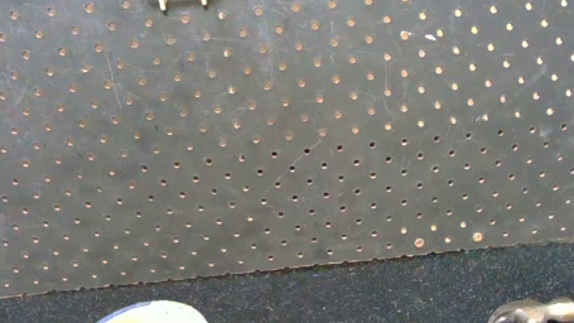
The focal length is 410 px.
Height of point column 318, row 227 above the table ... 3.7 cm.
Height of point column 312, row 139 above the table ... 11.1 cm.
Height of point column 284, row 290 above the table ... 0.0 cm.
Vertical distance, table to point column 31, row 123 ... 14.7 cm.
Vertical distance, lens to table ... 21.7 cm.
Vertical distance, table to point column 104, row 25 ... 20.5 cm.
